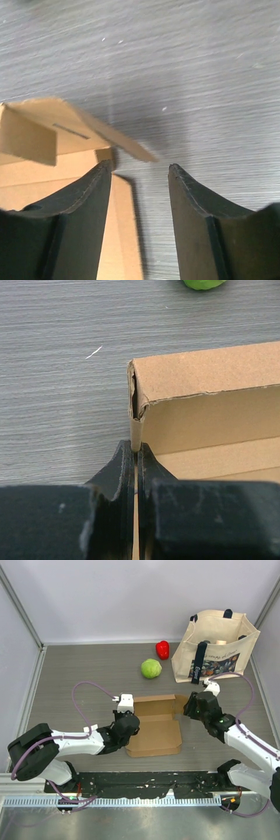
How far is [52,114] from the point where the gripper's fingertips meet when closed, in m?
0.062

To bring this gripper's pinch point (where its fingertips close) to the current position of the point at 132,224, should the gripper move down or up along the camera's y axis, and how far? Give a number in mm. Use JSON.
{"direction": "down", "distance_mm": 72}

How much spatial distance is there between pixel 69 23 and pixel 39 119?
0.185m

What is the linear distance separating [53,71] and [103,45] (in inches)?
2.78

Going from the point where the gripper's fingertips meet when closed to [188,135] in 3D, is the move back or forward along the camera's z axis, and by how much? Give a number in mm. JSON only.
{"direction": "forward", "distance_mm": 77}

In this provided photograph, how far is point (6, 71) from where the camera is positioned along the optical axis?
301mm

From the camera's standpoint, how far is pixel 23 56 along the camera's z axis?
0.293m

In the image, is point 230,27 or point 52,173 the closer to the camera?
point 230,27

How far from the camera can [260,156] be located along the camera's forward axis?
0.206 meters

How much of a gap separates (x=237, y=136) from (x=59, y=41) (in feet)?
0.759

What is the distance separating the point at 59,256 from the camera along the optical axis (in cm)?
6.4

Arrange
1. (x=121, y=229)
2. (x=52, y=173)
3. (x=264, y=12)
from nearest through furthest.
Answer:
1. (x=264, y=12)
2. (x=121, y=229)
3. (x=52, y=173)

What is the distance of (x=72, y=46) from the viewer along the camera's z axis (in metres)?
0.270

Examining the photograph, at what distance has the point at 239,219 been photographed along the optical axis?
0.043 metres

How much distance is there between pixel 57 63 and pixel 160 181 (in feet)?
0.608

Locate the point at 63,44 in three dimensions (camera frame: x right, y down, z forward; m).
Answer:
(-0.091, -0.115, 0.274)

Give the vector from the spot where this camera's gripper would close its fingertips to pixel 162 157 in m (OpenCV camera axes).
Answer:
(0.024, 0.000, 0.085)

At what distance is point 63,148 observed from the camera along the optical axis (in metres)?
0.235

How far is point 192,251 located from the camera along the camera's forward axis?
0.081 m

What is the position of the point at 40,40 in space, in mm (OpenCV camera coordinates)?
(-124, -124, 285)

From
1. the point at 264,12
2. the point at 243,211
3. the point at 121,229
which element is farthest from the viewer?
the point at 121,229

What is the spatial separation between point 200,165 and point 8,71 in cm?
27.1

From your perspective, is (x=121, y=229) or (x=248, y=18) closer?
(x=248, y=18)

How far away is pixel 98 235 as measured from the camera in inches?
4.54

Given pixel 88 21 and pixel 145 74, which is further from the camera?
pixel 88 21

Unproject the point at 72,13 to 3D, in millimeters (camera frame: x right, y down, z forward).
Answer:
(-80, -151, 271)

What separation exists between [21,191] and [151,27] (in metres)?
0.250
